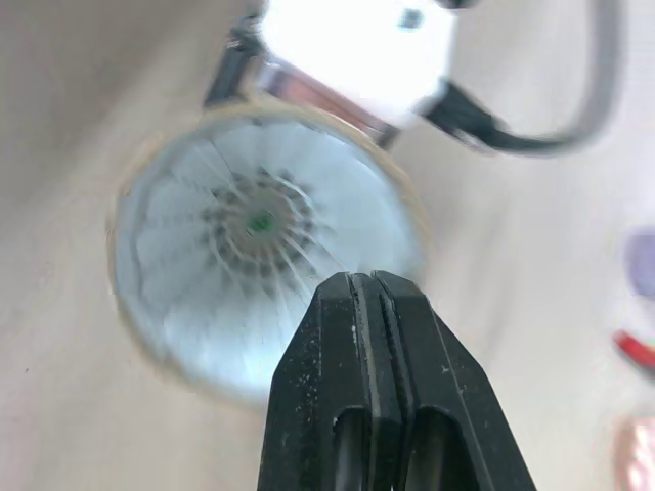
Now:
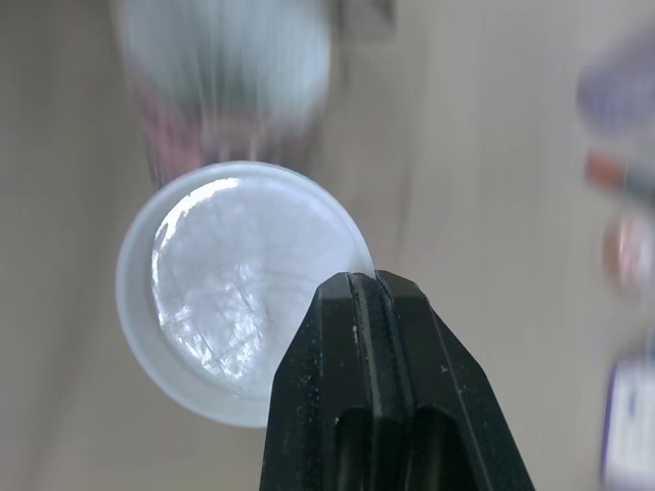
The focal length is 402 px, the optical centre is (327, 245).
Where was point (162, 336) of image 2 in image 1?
moved
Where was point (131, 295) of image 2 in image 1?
moved
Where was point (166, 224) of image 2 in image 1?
moved
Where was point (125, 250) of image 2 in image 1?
moved
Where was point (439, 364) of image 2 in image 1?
on the gripper
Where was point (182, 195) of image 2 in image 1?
moved
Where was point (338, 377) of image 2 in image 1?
on the gripper
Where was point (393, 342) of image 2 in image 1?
on the gripper
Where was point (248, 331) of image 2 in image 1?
out of view
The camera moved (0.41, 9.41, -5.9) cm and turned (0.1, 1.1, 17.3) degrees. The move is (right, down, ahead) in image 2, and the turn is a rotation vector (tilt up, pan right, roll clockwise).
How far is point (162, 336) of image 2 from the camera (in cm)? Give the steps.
Match in image 1: it moved, so can't triangulate
Depth ~ 11.1 cm
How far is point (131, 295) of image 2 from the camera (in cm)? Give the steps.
Match in image 1: it moved, so can't triangulate
Depth ~ 10.8 cm
